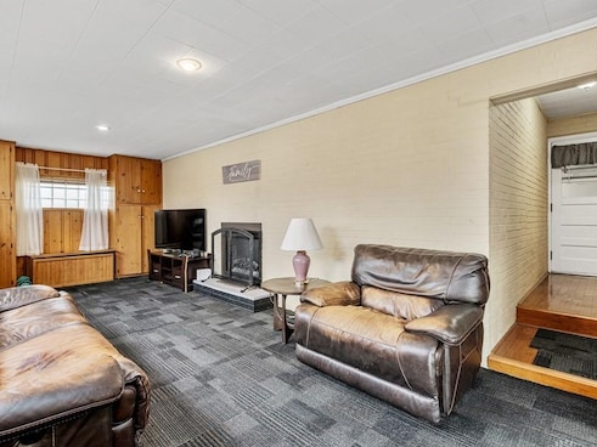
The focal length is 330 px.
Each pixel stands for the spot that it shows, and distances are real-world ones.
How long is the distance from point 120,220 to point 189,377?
16.2 ft

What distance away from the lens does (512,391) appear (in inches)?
93.7

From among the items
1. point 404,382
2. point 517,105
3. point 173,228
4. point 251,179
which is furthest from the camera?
point 173,228

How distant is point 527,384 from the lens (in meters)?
2.48

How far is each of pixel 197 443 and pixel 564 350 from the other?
9.68 ft

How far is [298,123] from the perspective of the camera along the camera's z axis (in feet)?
13.7

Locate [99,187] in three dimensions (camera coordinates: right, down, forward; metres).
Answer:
(-3.88, -0.70, 6.37)

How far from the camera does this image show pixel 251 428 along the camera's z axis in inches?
78.0

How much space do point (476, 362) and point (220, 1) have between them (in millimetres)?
2886

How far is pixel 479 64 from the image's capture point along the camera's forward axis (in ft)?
8.80

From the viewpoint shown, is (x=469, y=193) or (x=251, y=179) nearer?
(x=469, y=193)

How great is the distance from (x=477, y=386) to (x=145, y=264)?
6307mm

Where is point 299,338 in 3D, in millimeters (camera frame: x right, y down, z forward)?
(5, 904, 2666)

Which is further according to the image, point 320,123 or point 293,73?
point 320,123

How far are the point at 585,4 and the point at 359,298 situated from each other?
2487 millimetres

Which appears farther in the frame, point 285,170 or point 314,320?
point 285,170

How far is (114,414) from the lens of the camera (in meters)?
1.40

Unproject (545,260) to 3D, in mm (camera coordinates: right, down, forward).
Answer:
(3738, 555, 5161)

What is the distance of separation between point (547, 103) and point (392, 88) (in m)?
2.66

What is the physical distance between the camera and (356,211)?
356 centimetres

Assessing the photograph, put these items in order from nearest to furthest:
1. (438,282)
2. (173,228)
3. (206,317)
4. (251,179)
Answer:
(438,282) → (206,317) → (251,179) → (173,228)

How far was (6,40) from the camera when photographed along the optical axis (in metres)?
2.25

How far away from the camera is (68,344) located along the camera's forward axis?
1.87 metres
